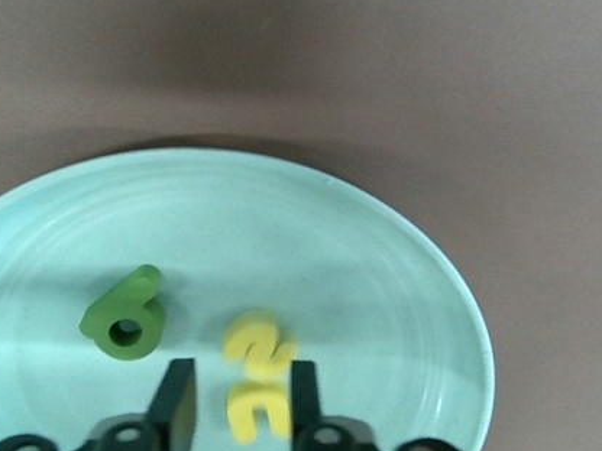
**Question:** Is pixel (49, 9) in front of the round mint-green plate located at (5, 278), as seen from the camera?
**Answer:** yes

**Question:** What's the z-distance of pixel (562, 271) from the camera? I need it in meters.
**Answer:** 0.204 m

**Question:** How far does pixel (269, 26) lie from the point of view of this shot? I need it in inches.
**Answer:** 6.2 in

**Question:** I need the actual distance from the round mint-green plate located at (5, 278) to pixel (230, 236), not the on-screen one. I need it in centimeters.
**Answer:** 7.4 cm

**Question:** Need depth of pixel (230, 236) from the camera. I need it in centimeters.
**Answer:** 18.3 cm

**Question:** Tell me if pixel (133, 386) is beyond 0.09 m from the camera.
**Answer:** yes

